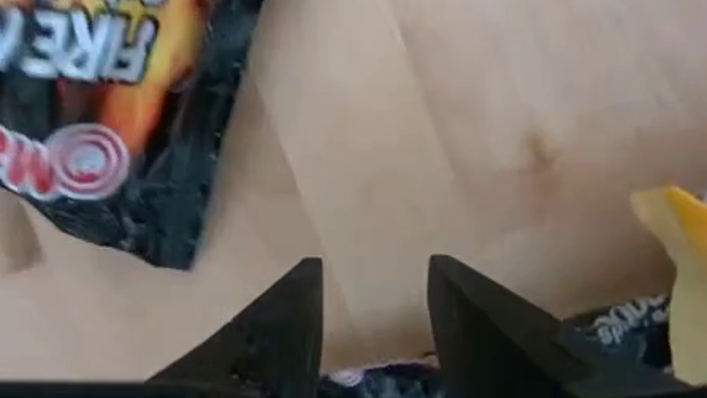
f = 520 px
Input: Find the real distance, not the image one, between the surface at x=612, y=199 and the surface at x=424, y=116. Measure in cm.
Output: roughly 6.0 cm
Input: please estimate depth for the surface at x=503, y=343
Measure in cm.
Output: roughly 7.2 cm
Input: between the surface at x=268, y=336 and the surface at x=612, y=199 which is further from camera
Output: the surface at x=612, y=199
